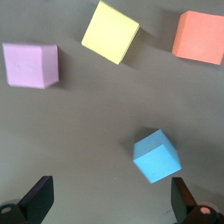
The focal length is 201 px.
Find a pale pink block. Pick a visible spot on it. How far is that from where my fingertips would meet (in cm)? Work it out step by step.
Where the fingertips would meet: at (112, 188), depth: about 16.4 cm
Pale pink block: at (30, 65), depth: about 30.4 cm
Forward = object depth - fingertip depth = 30.4 - 16.4 = 14.0 cm
Right of the fingertips: about -13.4 cm
Down from the fingertips: about -13.4 cm
Straight-line distance = sqrt(forward^2 + right^2 + down^2) = sqrt(14.0^2 + (-13.4)^2 + (-13.4)^2) = 23.6 cm
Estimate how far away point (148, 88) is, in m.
0.362
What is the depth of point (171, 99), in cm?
36.6
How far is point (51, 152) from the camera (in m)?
0.433
